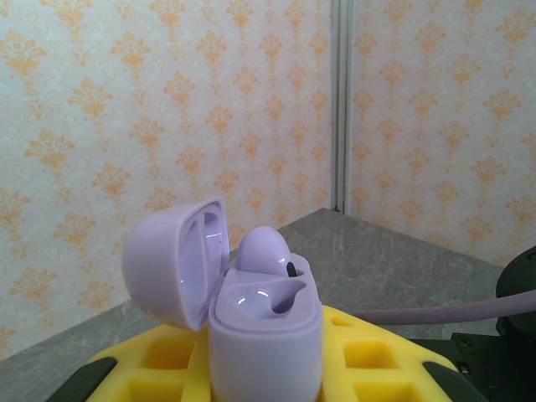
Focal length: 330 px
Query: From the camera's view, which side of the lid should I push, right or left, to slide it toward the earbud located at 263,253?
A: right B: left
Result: B
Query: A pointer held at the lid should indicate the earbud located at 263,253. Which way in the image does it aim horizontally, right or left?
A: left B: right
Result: B
